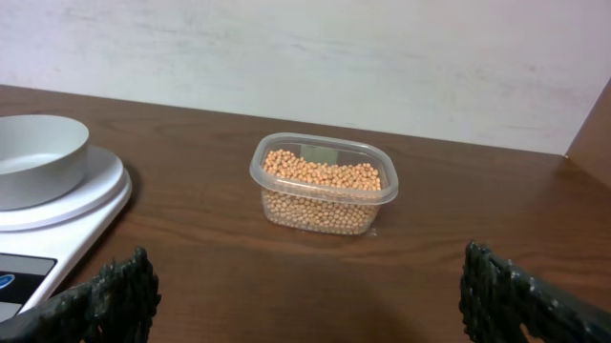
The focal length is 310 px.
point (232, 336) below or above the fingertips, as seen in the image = below
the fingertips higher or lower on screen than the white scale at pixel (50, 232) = lower
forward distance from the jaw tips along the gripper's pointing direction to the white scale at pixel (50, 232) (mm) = 154
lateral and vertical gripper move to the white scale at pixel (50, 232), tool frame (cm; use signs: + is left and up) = [+22.8, -9.4]
